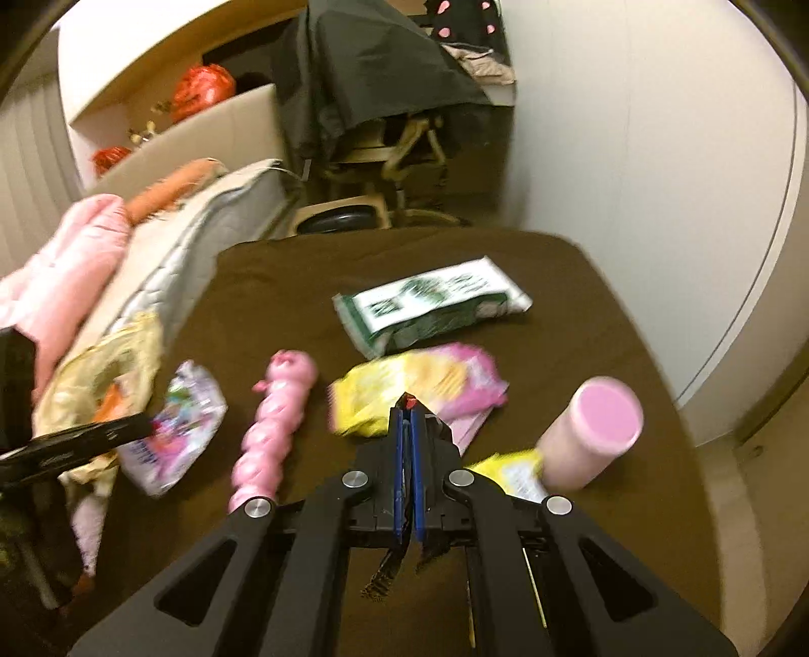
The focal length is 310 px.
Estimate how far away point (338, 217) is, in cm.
89.9
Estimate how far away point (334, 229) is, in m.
0.840
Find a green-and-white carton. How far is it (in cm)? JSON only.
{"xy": [389, 318], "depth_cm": 25.8}
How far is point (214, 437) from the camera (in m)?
0.214
